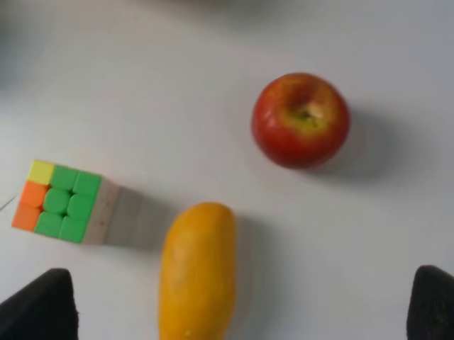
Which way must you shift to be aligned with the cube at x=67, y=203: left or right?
left
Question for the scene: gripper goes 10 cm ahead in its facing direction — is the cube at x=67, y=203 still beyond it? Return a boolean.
True
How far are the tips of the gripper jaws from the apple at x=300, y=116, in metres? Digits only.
0.259
